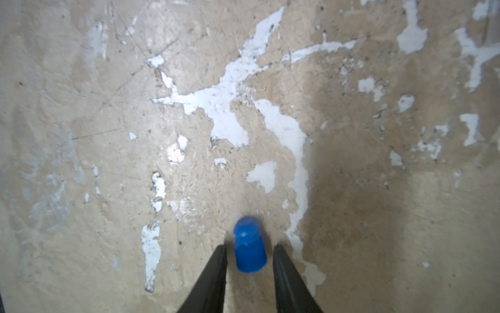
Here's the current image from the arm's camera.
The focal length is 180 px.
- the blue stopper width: 0.015 meters
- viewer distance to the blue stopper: 0.086 meters
